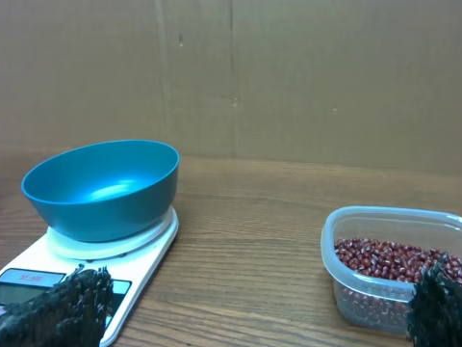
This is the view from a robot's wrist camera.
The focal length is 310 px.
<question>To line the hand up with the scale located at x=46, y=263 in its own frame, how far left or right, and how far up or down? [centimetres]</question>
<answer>Go 23.4 centimetres left and 15.5 centimetres down.</answer>
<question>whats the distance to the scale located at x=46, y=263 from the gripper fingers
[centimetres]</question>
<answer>33.7 centimetres in a straight line.</answer>
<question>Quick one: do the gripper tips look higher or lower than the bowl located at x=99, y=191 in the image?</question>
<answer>The gripper tips are lower in the image.</answer>
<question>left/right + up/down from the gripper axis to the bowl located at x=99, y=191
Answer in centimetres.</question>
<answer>It's 22.7 centimetres left and 12.8 centimetres down in the gripper's frame.</answer>
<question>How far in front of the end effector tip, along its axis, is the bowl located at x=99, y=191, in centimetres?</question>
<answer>Roughly 30.0 centimetres.</answer>
